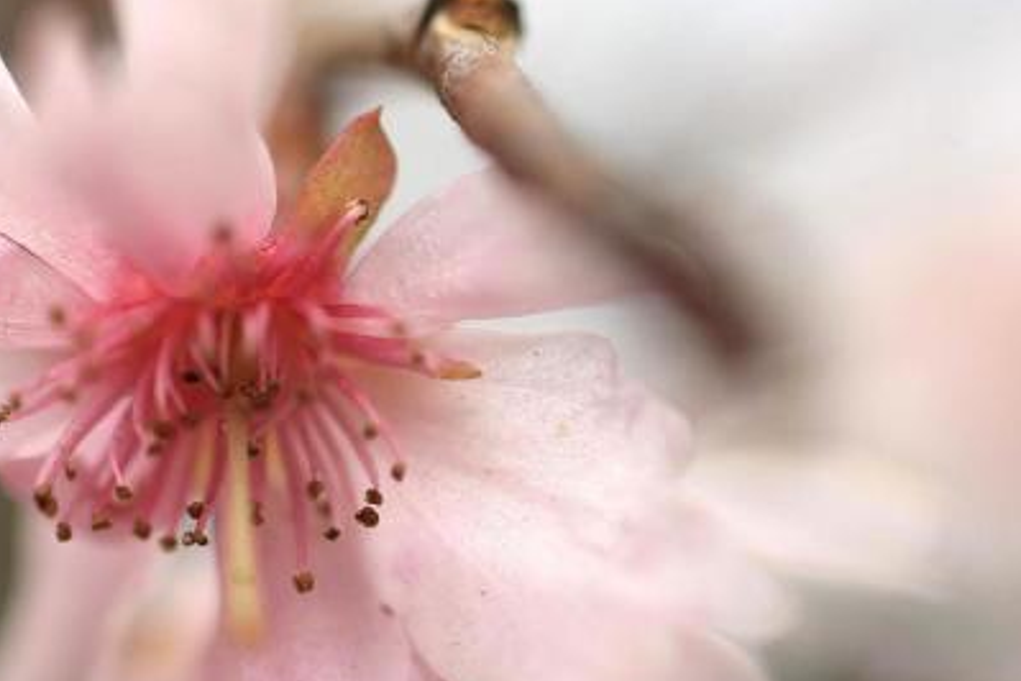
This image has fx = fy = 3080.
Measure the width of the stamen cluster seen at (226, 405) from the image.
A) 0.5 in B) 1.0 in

A

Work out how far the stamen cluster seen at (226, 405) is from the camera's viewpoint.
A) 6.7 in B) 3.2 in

B

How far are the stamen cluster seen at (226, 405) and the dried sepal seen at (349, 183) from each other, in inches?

0.3 in

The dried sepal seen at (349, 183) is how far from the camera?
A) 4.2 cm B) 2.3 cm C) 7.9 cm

C

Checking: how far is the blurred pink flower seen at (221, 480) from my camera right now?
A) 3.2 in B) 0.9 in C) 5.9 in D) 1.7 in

A

